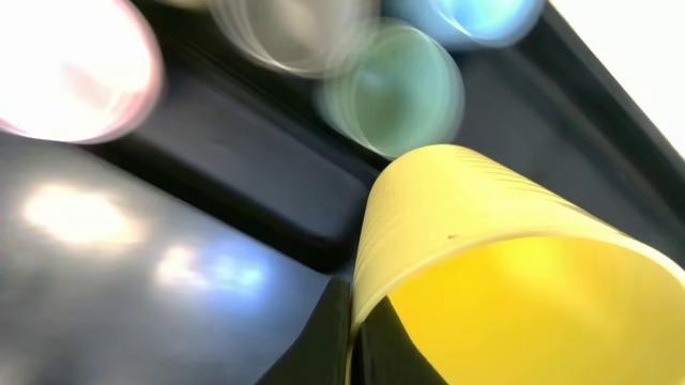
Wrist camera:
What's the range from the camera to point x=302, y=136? 277 millimetres from the camera.
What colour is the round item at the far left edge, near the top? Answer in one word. Pink
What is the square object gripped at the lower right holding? The object gripped at the lower right is round rather than square, and nothing can be seen inside it.
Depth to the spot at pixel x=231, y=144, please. Depth: 261 millimetres.
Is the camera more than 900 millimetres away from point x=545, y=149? No
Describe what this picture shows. A close-up, blurry view shows a dark gripper holding a yellow cup above a shiny grey surface, with several round, cup-like items around a dark container behind it.
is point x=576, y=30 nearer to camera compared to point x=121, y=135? No
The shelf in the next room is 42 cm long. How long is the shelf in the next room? The shelf in the next room is 42 cm long.
